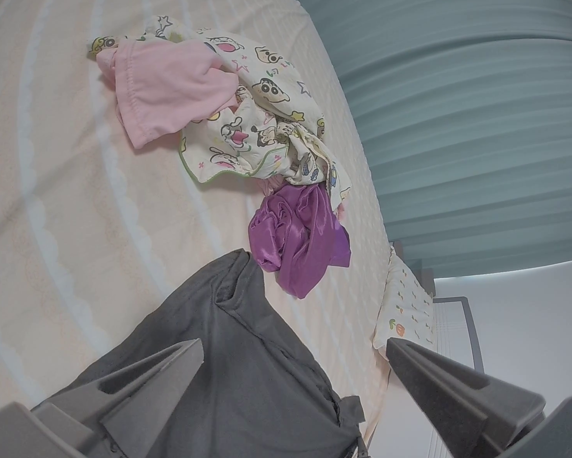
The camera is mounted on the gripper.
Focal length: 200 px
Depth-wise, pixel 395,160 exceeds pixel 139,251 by 107.7 centimeters.
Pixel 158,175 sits 18.5 centimeters from the camera.
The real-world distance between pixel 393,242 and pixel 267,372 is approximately 148.1 centimeters.
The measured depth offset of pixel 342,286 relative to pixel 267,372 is 24.6 centimeters.
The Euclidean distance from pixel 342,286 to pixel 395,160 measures 114.6 centimeters.
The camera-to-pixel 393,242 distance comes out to 143.5 centimeters.
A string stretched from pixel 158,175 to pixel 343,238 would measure 26.9 centimeters.
